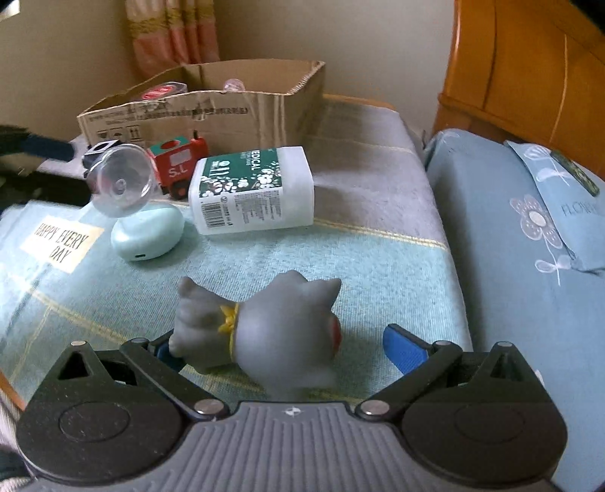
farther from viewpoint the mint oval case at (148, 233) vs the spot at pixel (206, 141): the spot at pixel (206, 141)
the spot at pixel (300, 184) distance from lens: 18cm
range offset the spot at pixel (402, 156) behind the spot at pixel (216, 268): 11cm
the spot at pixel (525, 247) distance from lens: 35cm
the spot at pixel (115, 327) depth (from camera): 15cm
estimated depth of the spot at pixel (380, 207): 23cm
